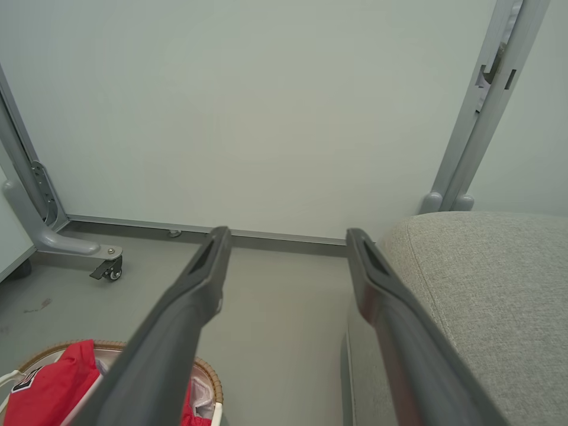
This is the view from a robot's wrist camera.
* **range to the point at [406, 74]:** 0.537 meters
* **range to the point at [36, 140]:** 0.667 meters
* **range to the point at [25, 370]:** 0.377 meters
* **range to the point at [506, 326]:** 0.241 meters
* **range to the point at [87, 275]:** 0.719 meters
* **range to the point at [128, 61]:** 0.557 meters
